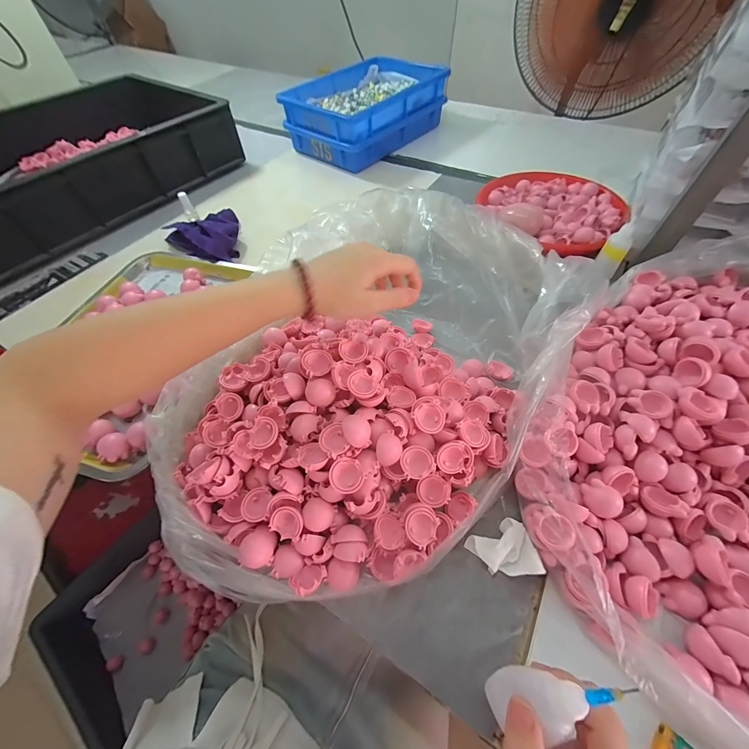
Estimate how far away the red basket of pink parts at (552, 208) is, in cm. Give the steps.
Opposite edges: (493, 179), (596, 254)
True size ≈ 23.5 cm
Size in the image = √((596 - 493)² + (254 - 179)²) = 127 px
Focal length ≈ 320 px
Depth = focal length · true size / size in the image = 320 · 23.5 / 127 = 59.2 cm
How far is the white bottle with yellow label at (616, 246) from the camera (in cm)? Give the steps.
Opposite edges: (632, 223), (603, 269)
True size ≈ 8.1 cm
Size in the image = √((632 - 603)² + (269 - 223)²) = 54 px
Depth = focal length · true size / size in the image = 320 · 8.1 / 54 = 48.0 cm
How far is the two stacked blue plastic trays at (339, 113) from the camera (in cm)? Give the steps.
Opposite edges: (287, 130), (449, 70)
True size ≈ 44.1 cm
Size in the image = √((449 - 287)² + (130 - 70)²) = 173 px
Depth = focal length · true size / size in the image = 320 · 44.1 / 173 = 81.6 cm
